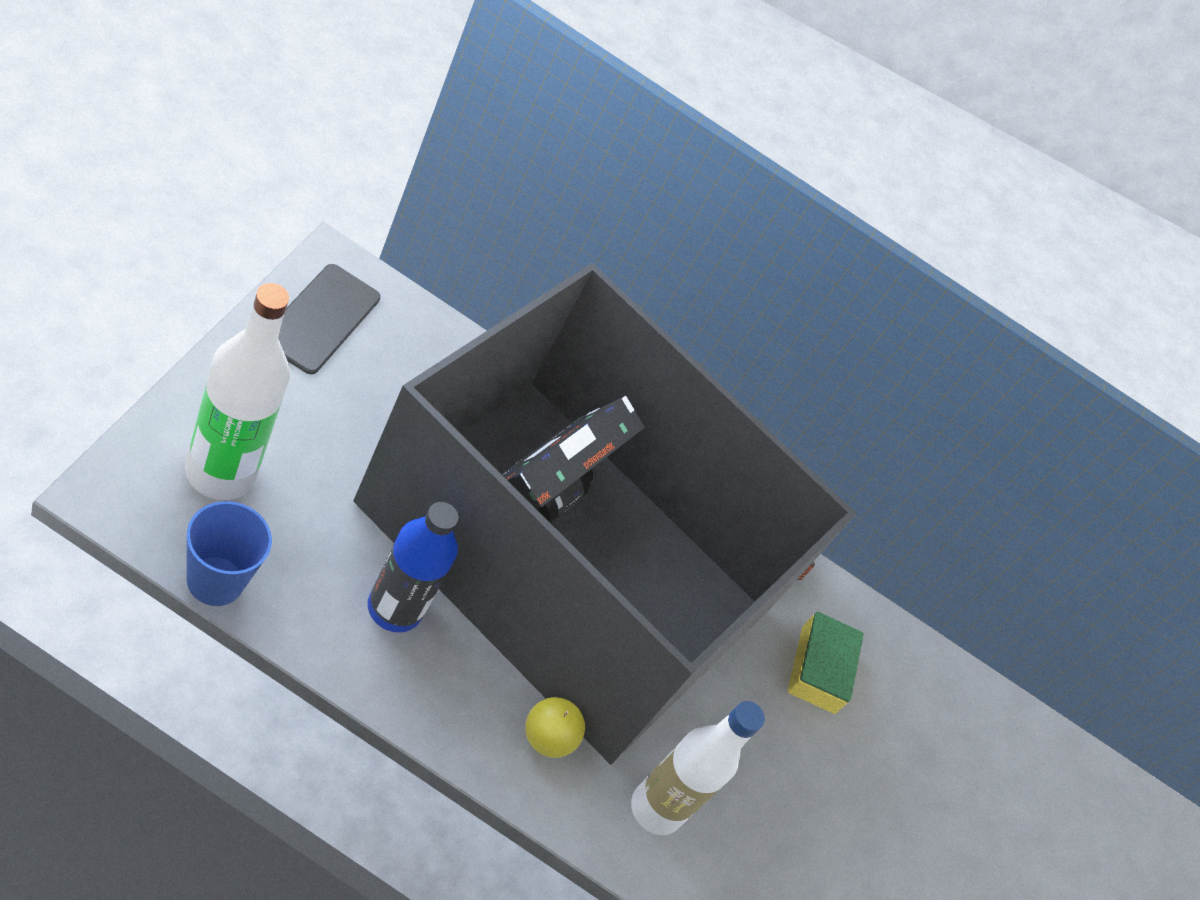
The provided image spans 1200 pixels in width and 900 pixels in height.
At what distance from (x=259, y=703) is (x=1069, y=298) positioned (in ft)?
7.57

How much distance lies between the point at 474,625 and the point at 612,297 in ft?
1.28

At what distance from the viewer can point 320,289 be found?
1853 millimetres

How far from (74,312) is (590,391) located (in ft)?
4.55

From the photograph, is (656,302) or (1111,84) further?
(1111,84)

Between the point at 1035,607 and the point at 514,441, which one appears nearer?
the point at 514,441

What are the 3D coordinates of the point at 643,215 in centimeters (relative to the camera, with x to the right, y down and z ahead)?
(5.8, -31.2, 208.5)

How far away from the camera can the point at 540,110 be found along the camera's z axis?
6.720 ft

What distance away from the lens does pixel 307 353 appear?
1.79 meters

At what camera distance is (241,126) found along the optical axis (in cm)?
322.7

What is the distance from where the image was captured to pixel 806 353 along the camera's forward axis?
2.11m

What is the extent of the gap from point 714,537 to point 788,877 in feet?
1.29

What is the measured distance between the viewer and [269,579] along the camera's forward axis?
162.7cm

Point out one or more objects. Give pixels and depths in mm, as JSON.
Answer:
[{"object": "bottle", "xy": [240, 402], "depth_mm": 1520}]

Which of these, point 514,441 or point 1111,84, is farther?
point 1111,84

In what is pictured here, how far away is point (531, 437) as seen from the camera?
1848 mm

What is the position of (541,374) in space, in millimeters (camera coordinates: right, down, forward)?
(-70, -90, 1873)

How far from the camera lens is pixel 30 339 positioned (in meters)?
2.77
